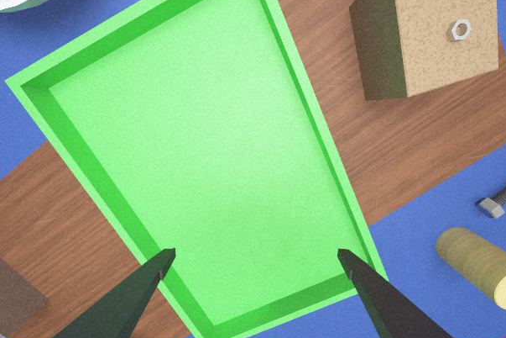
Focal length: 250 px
Moving straight along its axis, the tool tip reaches the level of the cylinder seen at (489, 268) after 3.2 centimetres.
The along-axis distance from the fingertips to the point at (503, 135) works out to 9.0 centimetres.
Considering the tray seen at (206, 154) and the box seen at (418, 37), the one nearest the gripper tips turns out to be the tray.
In the gripper's forward direction, the gap from the tips to the nut seen at (463, 30) measures 2.4 centimetres.
Relative to where the jaws point in the wrist view, the nut seen at (463, 30) is 12.4 centimetres up.
Getting the TCP in line with the cylinder seen at (489, 268) takes 18.6 centimetres right and 4.1 centimetres down.
Judging by the wrist camera, the tool tip reaches alignment with the point at (45, 276) by moving down.
